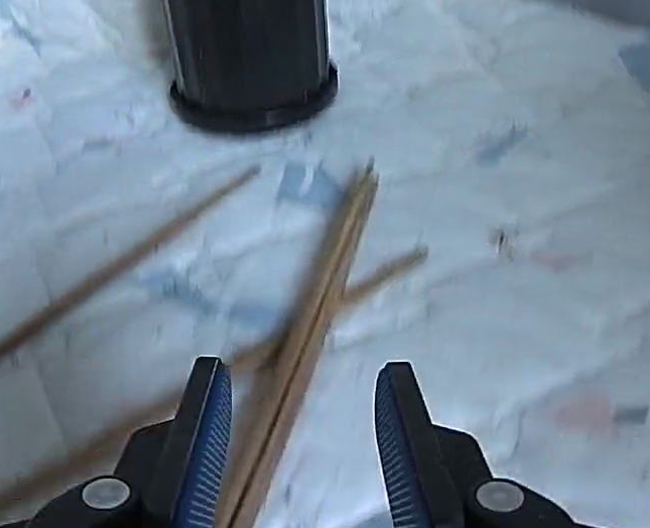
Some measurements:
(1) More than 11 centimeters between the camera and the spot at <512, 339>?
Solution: Yes
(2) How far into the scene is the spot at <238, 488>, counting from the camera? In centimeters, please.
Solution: 21 centimeters
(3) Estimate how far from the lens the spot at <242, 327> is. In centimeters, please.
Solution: 27 centimeters
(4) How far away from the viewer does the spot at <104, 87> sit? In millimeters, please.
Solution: 442 millimeters
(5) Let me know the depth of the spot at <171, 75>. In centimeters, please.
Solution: 44 centimeters
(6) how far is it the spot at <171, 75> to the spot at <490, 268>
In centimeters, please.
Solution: 29 centimeters
